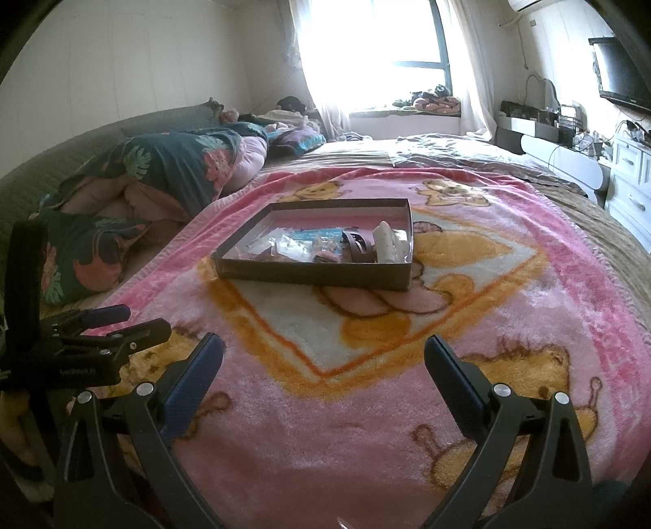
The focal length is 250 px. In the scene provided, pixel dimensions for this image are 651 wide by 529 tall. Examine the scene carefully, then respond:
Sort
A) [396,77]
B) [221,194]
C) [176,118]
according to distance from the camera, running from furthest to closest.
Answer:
[396,77] > [176,118] > [221,194]

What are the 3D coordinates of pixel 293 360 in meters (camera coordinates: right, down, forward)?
(-0.028, 0.089, 0.227)

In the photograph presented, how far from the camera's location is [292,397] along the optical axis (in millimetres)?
192

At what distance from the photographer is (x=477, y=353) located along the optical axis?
0.196m

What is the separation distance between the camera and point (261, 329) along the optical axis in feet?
0.887

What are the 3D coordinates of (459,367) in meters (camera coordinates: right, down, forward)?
(0.053, 0.038, 0.080)

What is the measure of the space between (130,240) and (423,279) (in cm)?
65.0

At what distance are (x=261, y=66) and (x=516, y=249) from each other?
3222 mm

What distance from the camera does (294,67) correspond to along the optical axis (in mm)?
2162

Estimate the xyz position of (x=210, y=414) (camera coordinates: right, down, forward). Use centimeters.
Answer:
(-10.1, 13.2, 18.0)

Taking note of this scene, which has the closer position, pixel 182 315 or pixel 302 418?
pixel 302 418

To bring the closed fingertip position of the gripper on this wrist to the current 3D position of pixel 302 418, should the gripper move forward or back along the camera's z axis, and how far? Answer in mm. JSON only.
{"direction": "forward", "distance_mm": 45}

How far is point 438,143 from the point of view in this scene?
49.12 inches

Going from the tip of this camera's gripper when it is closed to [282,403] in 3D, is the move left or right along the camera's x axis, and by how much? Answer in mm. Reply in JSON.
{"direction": "left", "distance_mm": 35}

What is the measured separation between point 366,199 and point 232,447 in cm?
45.3

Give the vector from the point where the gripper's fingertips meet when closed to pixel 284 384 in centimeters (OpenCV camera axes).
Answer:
(-3.5, 6.8, 7.4)

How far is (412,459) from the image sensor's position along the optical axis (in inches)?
5.20

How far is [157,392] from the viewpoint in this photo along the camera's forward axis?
64 mm

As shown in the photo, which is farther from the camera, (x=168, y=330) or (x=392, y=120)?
(x=392, y=120)

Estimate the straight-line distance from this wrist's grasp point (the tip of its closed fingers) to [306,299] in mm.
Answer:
181

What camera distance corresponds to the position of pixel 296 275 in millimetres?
330

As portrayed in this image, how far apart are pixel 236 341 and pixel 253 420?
101 mm

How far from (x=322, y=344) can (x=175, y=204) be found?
1.937 ft

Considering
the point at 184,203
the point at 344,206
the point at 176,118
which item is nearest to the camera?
the point at 344,206

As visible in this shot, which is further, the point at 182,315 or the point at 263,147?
the point at 263,147

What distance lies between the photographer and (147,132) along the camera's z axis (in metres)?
1.164

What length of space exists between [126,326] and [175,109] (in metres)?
1.982
